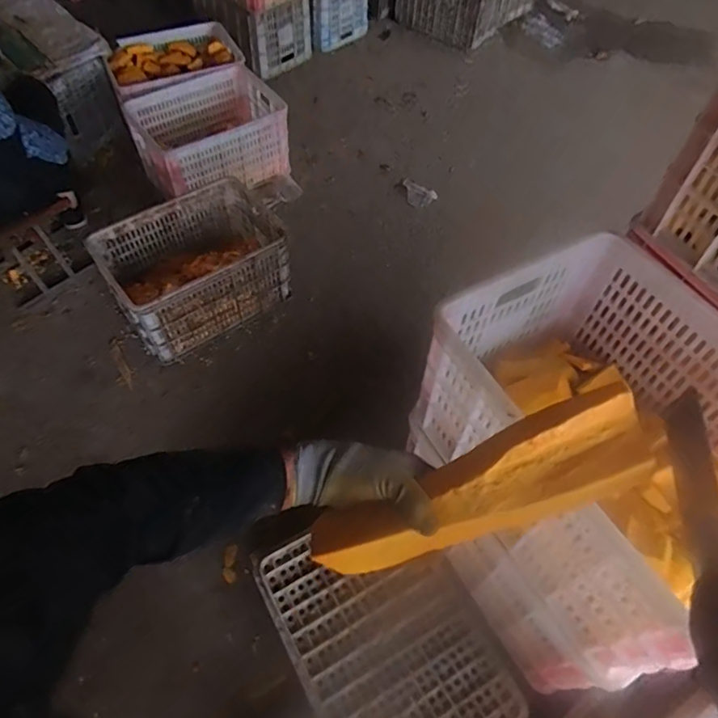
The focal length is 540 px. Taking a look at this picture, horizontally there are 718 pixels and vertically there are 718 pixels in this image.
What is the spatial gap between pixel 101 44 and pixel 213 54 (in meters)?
0.418

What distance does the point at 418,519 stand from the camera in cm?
44.8

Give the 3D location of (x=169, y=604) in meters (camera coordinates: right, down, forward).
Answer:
(-0.448, 0.579, 1.267)

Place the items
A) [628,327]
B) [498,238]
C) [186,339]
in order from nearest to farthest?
[628,327]
[186,339]
[498,238]

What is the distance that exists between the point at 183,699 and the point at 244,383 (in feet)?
2.974

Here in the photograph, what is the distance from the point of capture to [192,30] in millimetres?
2131

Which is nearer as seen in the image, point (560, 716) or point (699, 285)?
point (699, 285)

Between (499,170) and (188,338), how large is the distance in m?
1.361

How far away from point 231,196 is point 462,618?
1370 mm

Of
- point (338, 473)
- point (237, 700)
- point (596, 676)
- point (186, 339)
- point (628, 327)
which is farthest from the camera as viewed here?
point (186, 339)

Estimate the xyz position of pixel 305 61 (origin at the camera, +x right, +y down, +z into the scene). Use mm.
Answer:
(-261, -1442, 2605)

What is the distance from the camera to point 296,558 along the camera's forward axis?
106.3cm

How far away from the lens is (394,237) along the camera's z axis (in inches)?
75.06

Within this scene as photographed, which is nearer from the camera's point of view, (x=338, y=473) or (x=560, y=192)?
(x=338, y=473)

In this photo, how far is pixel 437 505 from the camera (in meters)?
0.461

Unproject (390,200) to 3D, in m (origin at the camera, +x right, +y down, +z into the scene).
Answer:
(0.121, -0.602, 2.033)

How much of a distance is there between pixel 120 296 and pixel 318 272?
2.053 ft

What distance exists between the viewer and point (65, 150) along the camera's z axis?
2.010 meters

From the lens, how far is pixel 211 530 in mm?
444

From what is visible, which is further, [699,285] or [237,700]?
[237,700]

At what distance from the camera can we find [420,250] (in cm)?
192.4

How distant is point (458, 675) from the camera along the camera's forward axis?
965 mm

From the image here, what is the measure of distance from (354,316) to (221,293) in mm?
551
